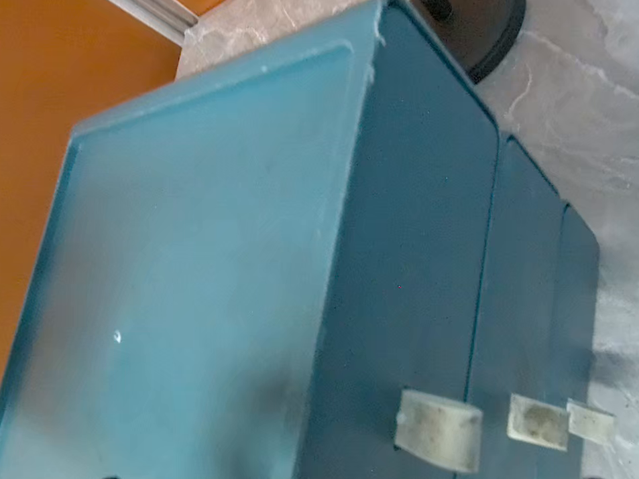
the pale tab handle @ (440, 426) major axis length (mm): 20
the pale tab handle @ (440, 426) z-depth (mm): 103
